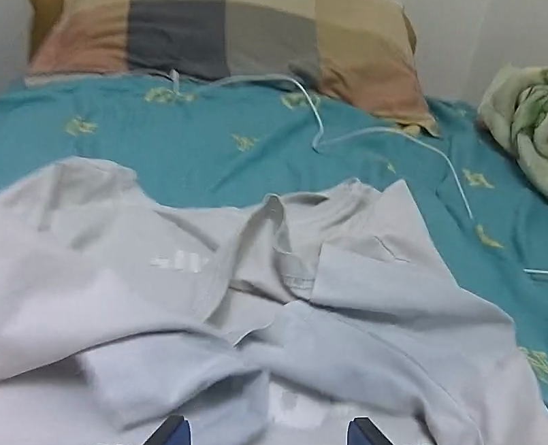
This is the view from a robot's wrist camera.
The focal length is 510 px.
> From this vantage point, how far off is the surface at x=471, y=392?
24.1 cm.
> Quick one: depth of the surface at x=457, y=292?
Roughly 30.3 cm from the viewpoint.
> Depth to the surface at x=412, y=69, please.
Around 95.9 cm.
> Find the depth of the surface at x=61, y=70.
Around 72.8 cm.
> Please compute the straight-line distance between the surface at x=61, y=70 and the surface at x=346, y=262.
My estimate is 62.3 cm.
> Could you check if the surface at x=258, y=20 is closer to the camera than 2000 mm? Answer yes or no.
Yes
